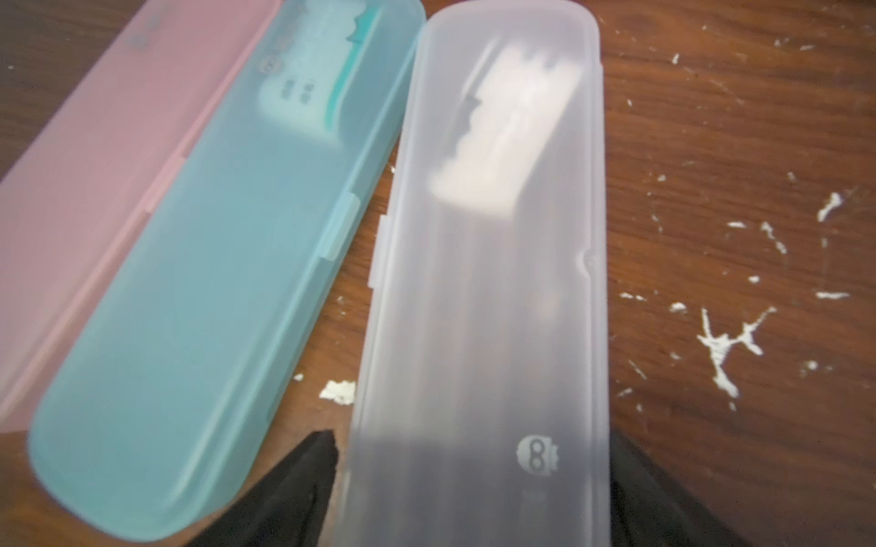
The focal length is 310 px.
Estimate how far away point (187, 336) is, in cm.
11.5
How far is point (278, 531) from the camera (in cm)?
6.9
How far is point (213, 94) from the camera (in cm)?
15.2
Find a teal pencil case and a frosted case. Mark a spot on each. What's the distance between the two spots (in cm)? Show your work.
Teal pencil case: at (156, 411), depth ≈ 11.0 cm
Frosted case: at (479, 460), depth ≈ 9.3 cm
Gap in the image plane ≈ 11.5 cm
Depth gap = 11.0 − 9.3 = 1.7 cm
Distance = √(gap in the image plane² + depth gap²) = √(11.5² + 1.7²) = 11.6 cm
